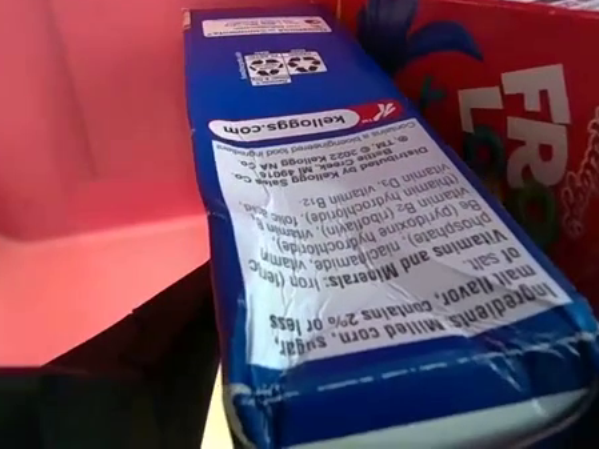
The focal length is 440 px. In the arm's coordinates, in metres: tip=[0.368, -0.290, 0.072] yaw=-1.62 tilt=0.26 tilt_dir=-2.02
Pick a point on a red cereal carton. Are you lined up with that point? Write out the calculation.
Red cereal carton: at (546, 61)
Where the gripper would land: (261, 172)
Gap right in the picture: about 0.031 m
Gap up in the picture: about 0.055 m
Picture right, in the arm's axes = (cos(yaw), sin(yaw)) = (cos(-1.62), sin(-1.62)) = (-0.049, -0.999)
Picture up, in the arm's axes = (-sin(yaw), cos(yaw)) = (0.999, -0.049)
Move = gap right * picture right + gap up * picture up = 0.031 * (-0.049, -0.999) + 0.055 * (0.999, -0.049) = (0.053, -0.034) m
Goal = tip + move = (0.368, -0.290) + (0.053, -0.034) = (0.421, -0.324) m
Distance to move = sqrt(0.053^2 + (-0.034)^2) = 0.063 m
Lined up (within 0.02 m)? 0.063 >= 0.02, so no
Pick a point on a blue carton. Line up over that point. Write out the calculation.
Blue carton: at (416, 337)
Where the gripper would land: (261, 172)
Gap right in the picture: about -0.005 m, ignoring height (the point only appears right of the landing spot because of the viewpoint)
Gap up in the picture: about 0.027 m, ignoring height (the point only appears below the landing spot because of the viewpoint)
Picture right, in the arm's axes = (cos(yaw), sin(yaw)) = (cos(-1.62), sin(-1.62)) = (-0.049, -0.999)
Picture up, in the arm's axes = (-sin(yaw), cos(yaw)) = (0.999, -0.049)
Move = gap right * picture right + gap up * picture up = -0.005 * (-0.049, -0.999) + 0.027 * (0.999, -0.049) = (0.027, 0.004) m
Goal = tip + move = (0.368, -0.290) + (0.027, 0.004) = (0.395, -0.286) m
Distance to move = sqrt(0.027^2 + 0.004^2) = 0.027 m
Lined up before moving (within 0.02 m)? 0.027 >= 0.02, so no
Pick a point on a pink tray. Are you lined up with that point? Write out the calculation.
Pink tray: at (31, 217)
Where the gripper would land: (261, 172)
Gap right in the picture: about -0.089 m
Gap up in the picture: about -0.010 m
Picture right, in the arm's axes = (cos(yaw), sin(yaw)) = (cos(-1.62), sin(-1.62)) = (-0.049, -0.999)
Picture up, in the arm's axes = (-sin(yaw), cos(yaw)) = (0.999, -0.049)
Move = gap right * picture right + gap up * picture up = -0.089 * (-0.049, -0.999) + (-0.010) * (0.999, -0.049) = (-0.006, 0.089) m
Goal = tip + move = (0.368, -0.290) + (-0.006, 0.089) = (0.362, -0.201) m
Distance to move = sqrt((-0.006)^2 + 0.089^2) = 0.089 m
Lined up (within 0.02 m)? 0.089 >= 0.02, so no
